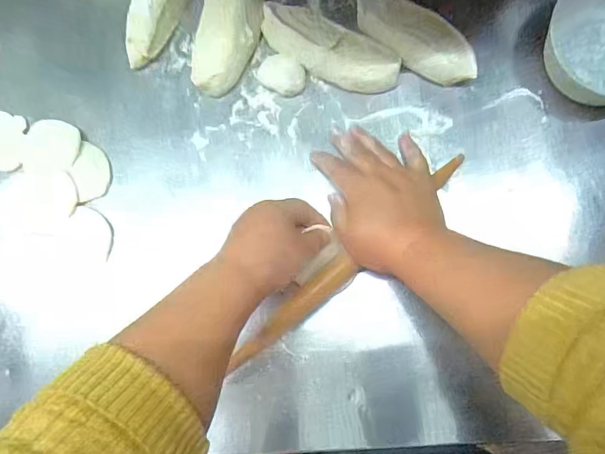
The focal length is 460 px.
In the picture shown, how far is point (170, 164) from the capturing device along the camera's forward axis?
18.32 inches

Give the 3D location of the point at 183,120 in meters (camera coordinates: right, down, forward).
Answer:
(-0.117, -0.105, 0.467)

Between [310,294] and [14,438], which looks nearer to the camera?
[14,438]

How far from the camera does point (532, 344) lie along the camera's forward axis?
24.7 cm

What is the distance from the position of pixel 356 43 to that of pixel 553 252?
26.5cm

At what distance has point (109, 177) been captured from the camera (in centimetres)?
46.8

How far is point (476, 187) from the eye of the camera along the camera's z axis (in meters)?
0.425

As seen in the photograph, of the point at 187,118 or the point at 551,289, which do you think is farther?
the point at 187,118

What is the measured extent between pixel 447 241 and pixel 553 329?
115 mm

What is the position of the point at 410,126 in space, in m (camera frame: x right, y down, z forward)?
(0.104, -0.095, 0.434)

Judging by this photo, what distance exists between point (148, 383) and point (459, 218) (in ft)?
1.001

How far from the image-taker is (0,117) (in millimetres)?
486

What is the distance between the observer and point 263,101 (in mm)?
458

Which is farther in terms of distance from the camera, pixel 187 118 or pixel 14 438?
pixel 187 118

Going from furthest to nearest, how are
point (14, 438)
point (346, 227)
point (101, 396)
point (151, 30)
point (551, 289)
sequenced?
1. point (151, 30)
2. point (346, 227)
3. point (551, 289)
4. point (101, 396)
5. point (14, 438)

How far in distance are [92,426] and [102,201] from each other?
0.293 meters

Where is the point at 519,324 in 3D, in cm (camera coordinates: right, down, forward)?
(12.7, 5.7, 25.8)

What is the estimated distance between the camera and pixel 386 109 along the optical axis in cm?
44.2

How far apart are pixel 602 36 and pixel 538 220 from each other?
0.583 ft

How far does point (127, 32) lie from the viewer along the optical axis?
46.2cm

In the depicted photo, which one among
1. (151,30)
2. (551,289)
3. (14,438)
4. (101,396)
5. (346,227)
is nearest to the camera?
(14,438)

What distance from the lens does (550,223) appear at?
0.411m

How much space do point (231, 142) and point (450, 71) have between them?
0.717 ft
